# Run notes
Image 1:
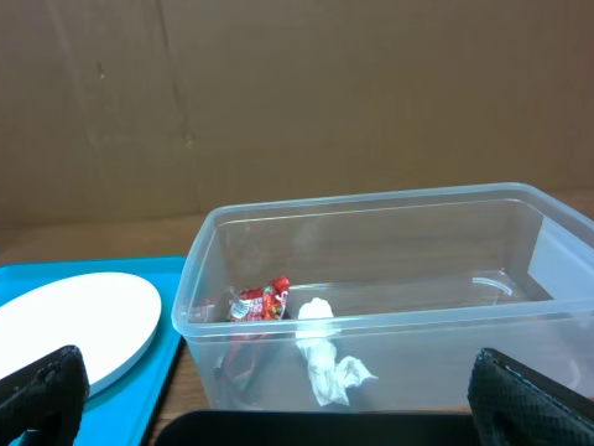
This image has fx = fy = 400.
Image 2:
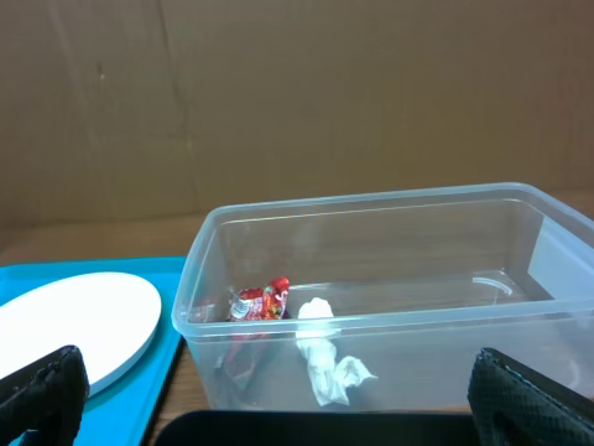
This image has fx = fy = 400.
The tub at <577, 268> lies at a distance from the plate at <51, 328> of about 49 cm.
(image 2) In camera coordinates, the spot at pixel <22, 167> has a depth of 60 cm.
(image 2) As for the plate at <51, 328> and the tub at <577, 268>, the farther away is the plate.
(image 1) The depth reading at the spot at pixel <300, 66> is 55 cm.
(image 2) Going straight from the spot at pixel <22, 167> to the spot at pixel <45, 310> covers 31 cm.
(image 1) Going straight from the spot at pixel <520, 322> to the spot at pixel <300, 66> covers 43 cm.
